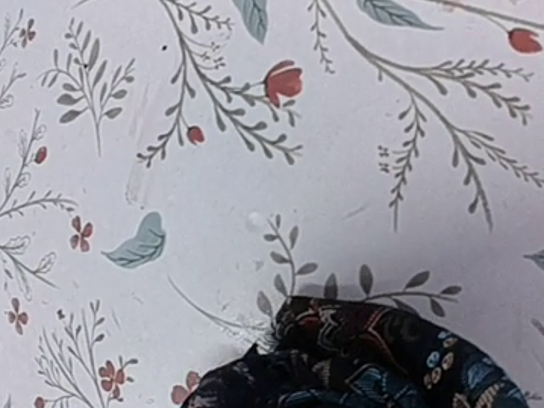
In this image, the depth of the spot at pixel [123, 276] is roughly 160 mm.
In this image, the depth of the spot at pixel [444, 231] is roughly 113 mm.
In this image, the depth of the spot at pixel [453, 210] is roughly 112 mm.
In this image, the depth of the spot at pixel [352, 390] is roughly 97 mm.
In this image, the depth of the spot at pixel [541, 47] is roughly 103 mm.
In this image, the depth of the spot at pixel [515, 351] is roughly 103 mm.
